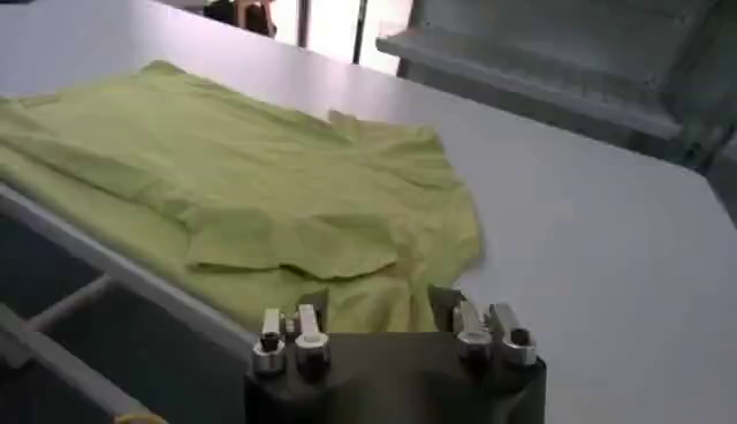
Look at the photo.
The point at column 622, row 60 sits 1257 millimetres from the camera.
The camera's distance to the point at column 270, row 216 comes out to 314 millimetres.
Seen from the camera, the point at column 660, row 42 lies at a depth of 1194 millimetres.
In the real scene, the point at column 265, row 19 and the point at column 270, row 216 are separated by 1722 millimetres, point to point.
From the viewpoint of this photo, the point at column 215, row 120 is 460 millimetres away.
The point at column 121, row 149 and the point at column 215, row 120 sit about 114 millimetres from each other.
The depth of the point at column 386, row 111 is 572 millimetres.
